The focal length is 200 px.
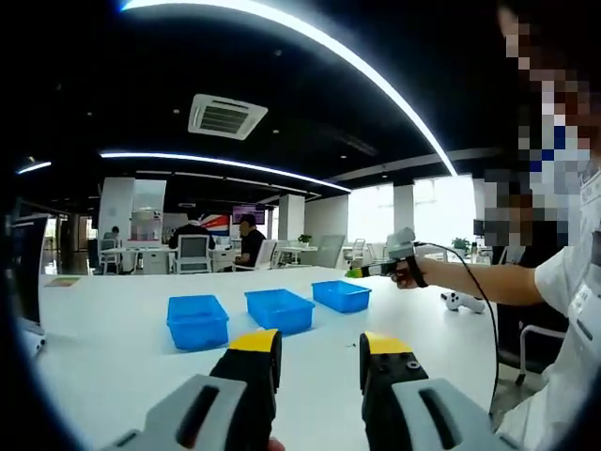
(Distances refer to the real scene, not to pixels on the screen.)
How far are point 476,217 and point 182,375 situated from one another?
4.580 m

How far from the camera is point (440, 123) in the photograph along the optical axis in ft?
7.065

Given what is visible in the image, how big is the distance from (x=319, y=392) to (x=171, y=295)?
1.996ft

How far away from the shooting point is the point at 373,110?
216.8 cm

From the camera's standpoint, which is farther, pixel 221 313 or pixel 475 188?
pixel 475 188

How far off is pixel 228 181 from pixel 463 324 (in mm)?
5246

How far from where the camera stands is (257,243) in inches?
92.05

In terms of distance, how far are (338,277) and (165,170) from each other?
4.708m

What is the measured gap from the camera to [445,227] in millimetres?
3561

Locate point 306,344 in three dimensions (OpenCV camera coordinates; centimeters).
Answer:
(-1.6, 20.3, 35.3)

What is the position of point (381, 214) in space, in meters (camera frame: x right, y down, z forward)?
(1.606, -0.626, 4.551)

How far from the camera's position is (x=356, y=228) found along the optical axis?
16.206 feet

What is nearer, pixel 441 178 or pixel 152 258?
pixel 152 258

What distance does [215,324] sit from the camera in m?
0.312

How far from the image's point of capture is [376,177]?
4.408 m

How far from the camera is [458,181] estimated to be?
3.348 meters

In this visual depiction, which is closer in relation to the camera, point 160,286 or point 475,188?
point 160,286

